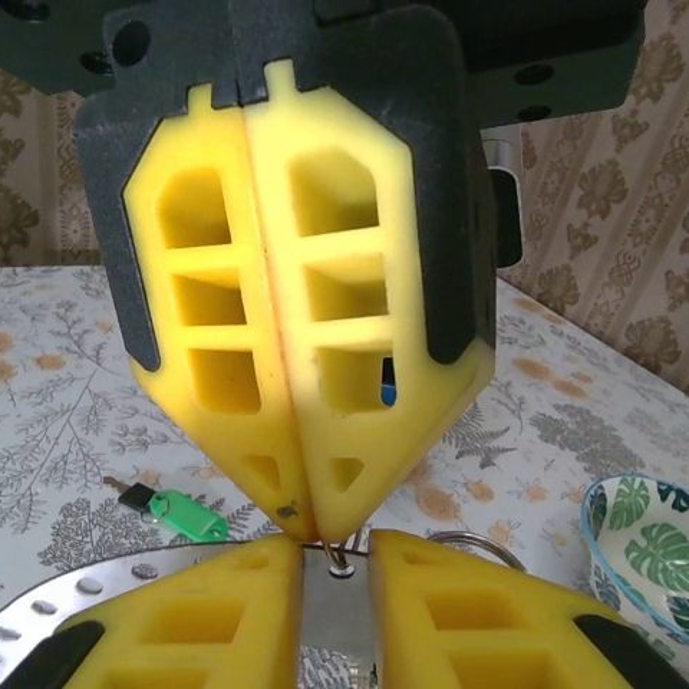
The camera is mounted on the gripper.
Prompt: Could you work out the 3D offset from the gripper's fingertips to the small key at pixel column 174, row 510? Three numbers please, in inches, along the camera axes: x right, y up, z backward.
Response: (-3.5, -2.3, -8.8)

